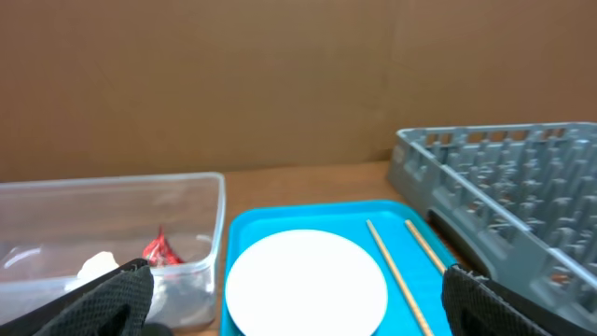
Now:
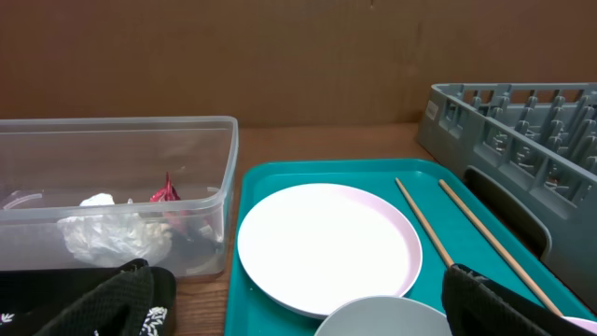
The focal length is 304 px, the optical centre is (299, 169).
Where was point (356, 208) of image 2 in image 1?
[331, 252]
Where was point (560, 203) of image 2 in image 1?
[500, 244]
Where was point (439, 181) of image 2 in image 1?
[405, 221]
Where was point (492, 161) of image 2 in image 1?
[447, 205]
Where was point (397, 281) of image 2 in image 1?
[366, 321]
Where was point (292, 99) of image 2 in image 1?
[273, 144]
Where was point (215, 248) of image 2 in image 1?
[205, 297]
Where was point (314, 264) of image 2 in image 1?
[294, 308]
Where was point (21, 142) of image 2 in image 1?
[23, 203]
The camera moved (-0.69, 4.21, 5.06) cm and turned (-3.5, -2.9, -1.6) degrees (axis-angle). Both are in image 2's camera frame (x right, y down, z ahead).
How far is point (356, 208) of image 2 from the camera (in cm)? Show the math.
In image 1: (331, 252)
Lens distortion: small
Corrected for the turn = (331, 252) rotated by (3.5, 2.9, 1.6) degrees = (344, 234)
Disparity in y = 234 - 208 = 26 px
Pixels from centre = 234 - 169 = 65 px
Depth = (focal length · move down - pixels from centre · move ahead) / disparity = (304 · 4.21 - 65 · 5.06) / 26 = (1279.84 - 328.9) / 26 = 950.94 / 26 = 36.6 cm
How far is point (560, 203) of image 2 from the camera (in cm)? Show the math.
In image 1: (500, 244)
Lens distortion: small
Corrected for the turn = (500, 244) rotated by (3.5, 2.9, 1.6) degrees = (518, 233)
Disparity in x = 518 - 560 = -42 px
Pixels from centre = 518 - 299 = 219 px
Depth = (focal length · move right - pixels from centre · move ahead) / disparity = (304 · (-0.69) - 219 · 5.06) / (-42) = (-209.76 - 1108.14) / (-42) = -1317.9 / (-42) = 31.4 cm
